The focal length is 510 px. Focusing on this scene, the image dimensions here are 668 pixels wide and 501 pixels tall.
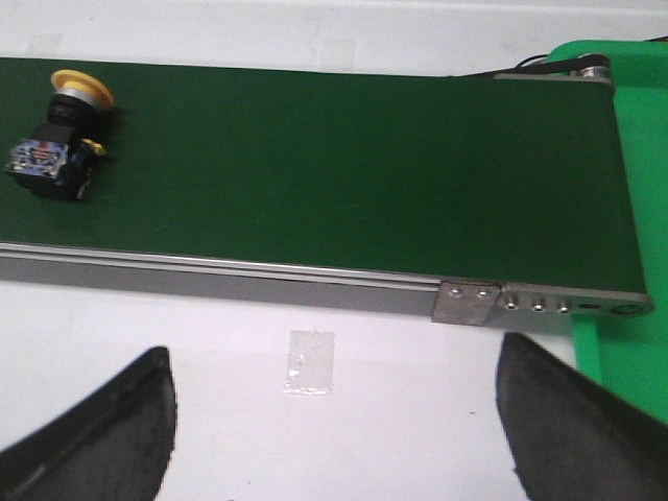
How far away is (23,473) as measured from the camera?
68 millimetres

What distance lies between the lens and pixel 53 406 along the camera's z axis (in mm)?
333

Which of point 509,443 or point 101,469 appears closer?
point 101,469

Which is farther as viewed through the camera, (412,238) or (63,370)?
(63,370)

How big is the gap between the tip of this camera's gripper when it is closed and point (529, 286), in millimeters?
189

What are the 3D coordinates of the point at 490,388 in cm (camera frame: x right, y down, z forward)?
(9.4, 9.2, 31.8)

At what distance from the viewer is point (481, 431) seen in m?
0.308

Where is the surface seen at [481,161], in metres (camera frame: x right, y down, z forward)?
(0.088, -0.048, 0.312)

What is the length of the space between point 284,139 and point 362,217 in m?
0.076

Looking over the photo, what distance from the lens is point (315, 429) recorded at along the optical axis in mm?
315

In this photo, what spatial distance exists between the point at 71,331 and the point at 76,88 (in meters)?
0.162

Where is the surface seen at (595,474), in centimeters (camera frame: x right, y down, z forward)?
(3.8, 3.5, 7.7)

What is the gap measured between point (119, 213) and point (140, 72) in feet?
0.362

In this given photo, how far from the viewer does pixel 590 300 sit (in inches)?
10.82

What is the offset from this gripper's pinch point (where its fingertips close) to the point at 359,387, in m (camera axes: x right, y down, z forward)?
(0.013, 0.062, 0.207)

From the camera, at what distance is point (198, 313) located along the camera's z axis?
1.164 ft

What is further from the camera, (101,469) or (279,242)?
(279,242)

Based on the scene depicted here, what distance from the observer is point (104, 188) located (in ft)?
1.056

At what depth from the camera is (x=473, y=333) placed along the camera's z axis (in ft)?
1.097

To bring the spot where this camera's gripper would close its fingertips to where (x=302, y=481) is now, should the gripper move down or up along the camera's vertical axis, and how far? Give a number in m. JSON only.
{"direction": "down", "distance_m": 0.111}

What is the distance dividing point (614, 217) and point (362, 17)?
287 millimetres

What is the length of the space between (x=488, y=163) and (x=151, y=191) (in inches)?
8.20

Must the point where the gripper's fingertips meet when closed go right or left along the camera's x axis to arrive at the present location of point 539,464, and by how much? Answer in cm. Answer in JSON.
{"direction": "right", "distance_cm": 3.7}

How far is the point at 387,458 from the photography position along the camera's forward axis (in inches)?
11.99

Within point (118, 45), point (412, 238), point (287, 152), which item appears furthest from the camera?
point (118, 45)

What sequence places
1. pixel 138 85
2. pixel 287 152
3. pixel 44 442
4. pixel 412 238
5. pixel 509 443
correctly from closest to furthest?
1. pixel 44 442
2. pixel 509 443
3. pixel 412 238
4. pixel 287 152
5. pixel 138 85

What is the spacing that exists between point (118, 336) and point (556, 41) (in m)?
0.417
